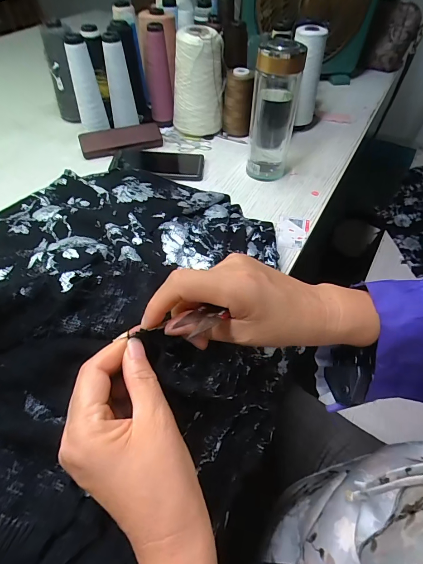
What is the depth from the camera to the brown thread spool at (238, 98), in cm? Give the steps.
Edge pixels: (241, 67), (234, 137)
Real size across the line of sight ≈ 13.2 cm
Apparent size = sqrt((241 - 234)^2 + (137 - 67)^2) = 70 px
Focal length ≈ 330 px
Depth = focal length * real size / apparent size = 330 * 13.2 / 70 = 62.2 cm
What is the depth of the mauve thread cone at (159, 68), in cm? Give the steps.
Edge pixels: (150, 23), (166, 126)
Real size across the line of sight ≈ 19.8 cm
Apparent size = sqrt((166 - 150)^2 + (126 - 23)^2) = 104 px
Depth = focal length * real size / apparent size = 330 * 19.8 / 104 = 62.8 cm
